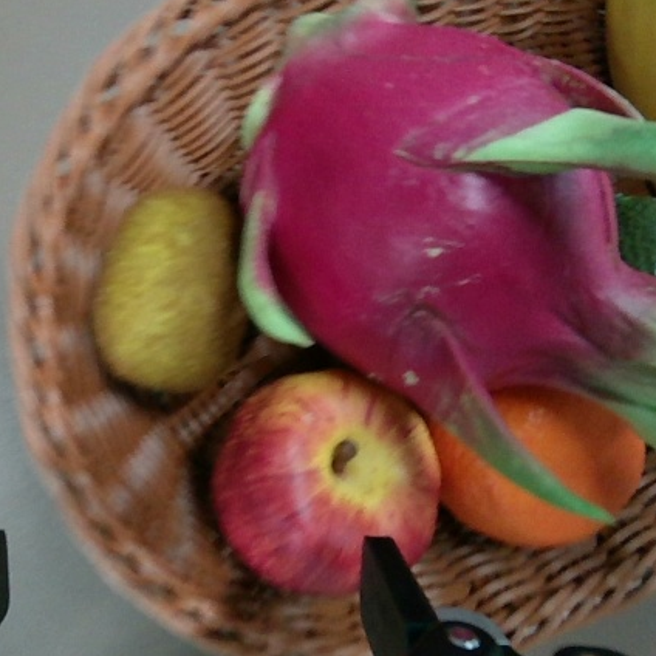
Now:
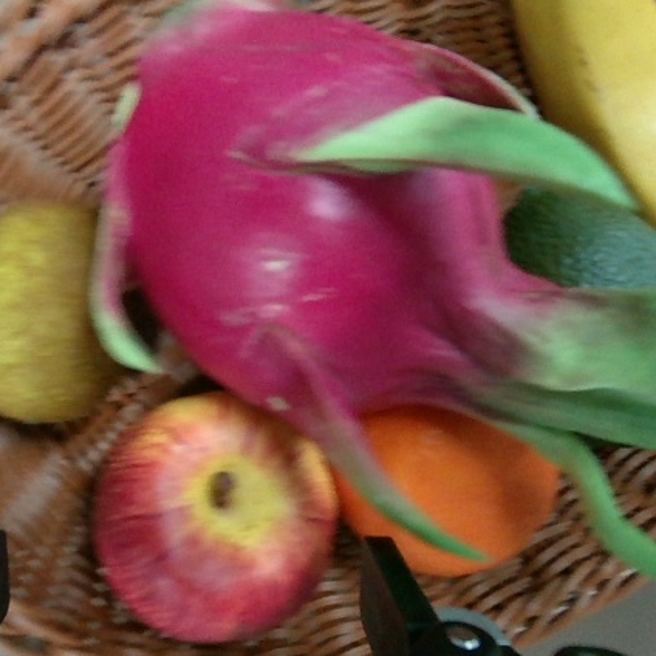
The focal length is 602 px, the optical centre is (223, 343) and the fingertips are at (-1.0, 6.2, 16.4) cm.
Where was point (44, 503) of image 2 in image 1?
[154, 467]
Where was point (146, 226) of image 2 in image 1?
[296, 214]
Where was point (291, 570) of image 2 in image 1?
[407, 531]
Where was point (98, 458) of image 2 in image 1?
[198, 430]
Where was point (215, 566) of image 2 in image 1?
[341, 524]
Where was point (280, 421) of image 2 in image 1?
[397, 397]
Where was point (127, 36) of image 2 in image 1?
[260, 40]
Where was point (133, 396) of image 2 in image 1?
[236, 374]
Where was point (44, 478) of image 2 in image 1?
[153, 445]
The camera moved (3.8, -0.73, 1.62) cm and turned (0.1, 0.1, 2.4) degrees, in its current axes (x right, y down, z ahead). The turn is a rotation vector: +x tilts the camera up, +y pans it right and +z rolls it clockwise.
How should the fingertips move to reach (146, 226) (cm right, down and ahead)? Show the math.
In image 1: (296, 214)
Lens distortion: small
Without the rotation = (296, 214) rotated by (-0.1, -0.1, -2.4) degrees = (289, 212)
Parallax in x = 289 - 146 = 143 px
Pixels from centre = 289 - 223 = 66 px
Depth = (focal length * move right - pixels from centre * move ahead) / parallax = (602 * 3.8 - 66 * 1.62) / 143 = (2287.6 - 106.92) / 143 = 2180.68 / 143 = 15.2 cm
Right of the camera = (x - centre x) * depth / focal length = (146 - 223) * 15.2 / 602 = -1.9 cm
Down from the camera = (y - centre y) * depth / focal length = (226 - 343) * 15.2 / 602 = -3.0 cm
From the fingertips = (right, down, depth) - fingertips = (-1.9, -3.0, 15.2) - (-1.0, 6.2, 16.4) = (-0.9, -9.2, -1.2) cm
Would the fingertips close on that exact spot? no
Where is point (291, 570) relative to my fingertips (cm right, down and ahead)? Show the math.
In image 1: (407, 531)
Lens distortion: small
Without the rotation = (407, 531) rotated by (-0.1, -0.1, -2.4) degrees = (414, 524)
Parallax in x = 414 - 291 = 123 px
Pixels from centre = 414 - 223 = 191 px
Depth = (focal length * move right - pixels from centre * move ahead) / parallax = (602 * 3.8 - 191 * 1.62) / 123 = (2287.6 - 309.42) / 123 = 1978.18 / 123 = 16.1 cm
Right of the camera = (x - centre x) * depth / focal length = (291 - 223) * 16.1 / 602 = 1.8 cm
Down from the camera = (y - centre y) * depth / focal length = (570 - 343) * 16.1 / 602 = 6.1 cm
From the fingertips = (right, down, depth) - fingertips = (1.8, 6.1, 16.1) - (-1.0, 6.2, 16.4) = (2.8, -0.1, -0.3) cm
Would the fingertips close on that exact spot? maybe
